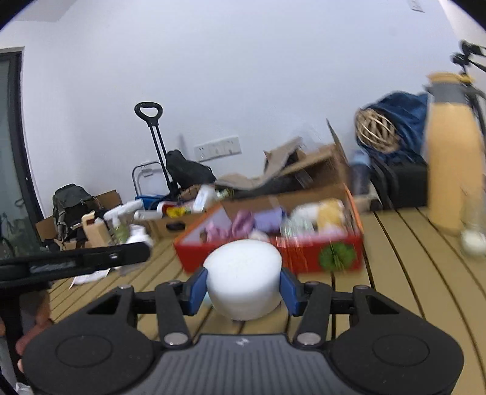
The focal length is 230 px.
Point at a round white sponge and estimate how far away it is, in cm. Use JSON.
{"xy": [243, 269], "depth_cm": 13.0}
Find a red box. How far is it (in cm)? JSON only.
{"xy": [301, 255], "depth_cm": 32.1}
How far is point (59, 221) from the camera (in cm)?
113.3
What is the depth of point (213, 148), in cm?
113.5
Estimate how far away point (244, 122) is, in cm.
103.4
